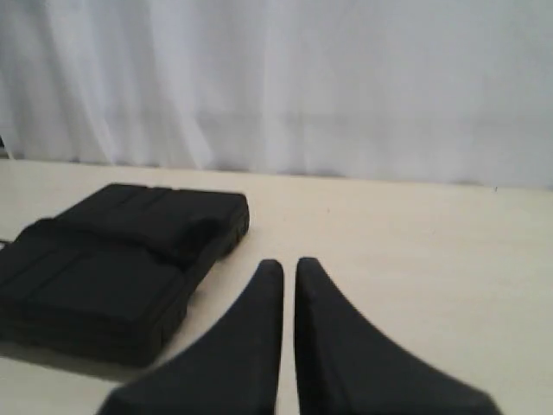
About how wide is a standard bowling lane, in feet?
About 3.5 feet
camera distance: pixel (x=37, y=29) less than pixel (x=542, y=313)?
no
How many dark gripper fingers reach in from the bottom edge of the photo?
Two
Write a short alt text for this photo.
A black, boxy object sits on the left of a pale surface in front of a white curtain.
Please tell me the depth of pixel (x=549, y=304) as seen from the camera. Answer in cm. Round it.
~43 centimetres
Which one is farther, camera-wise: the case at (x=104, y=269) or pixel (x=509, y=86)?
pixel (x=509, y=86)
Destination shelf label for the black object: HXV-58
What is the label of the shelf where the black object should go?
HXV-58
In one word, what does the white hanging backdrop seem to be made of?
Fabric
